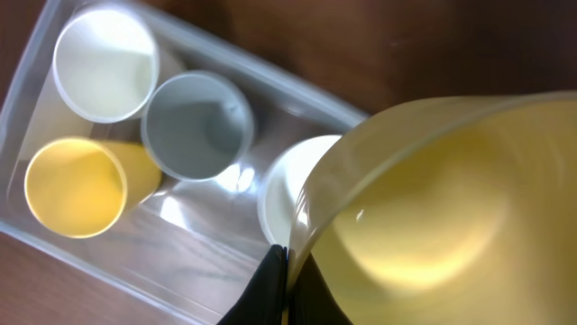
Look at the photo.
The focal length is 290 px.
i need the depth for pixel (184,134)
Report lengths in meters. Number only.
0.231

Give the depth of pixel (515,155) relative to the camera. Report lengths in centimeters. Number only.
11.9

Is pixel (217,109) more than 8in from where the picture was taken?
Yes.

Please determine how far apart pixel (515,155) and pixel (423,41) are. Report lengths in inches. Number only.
7.7

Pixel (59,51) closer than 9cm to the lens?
No.

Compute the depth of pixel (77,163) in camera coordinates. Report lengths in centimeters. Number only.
22.8

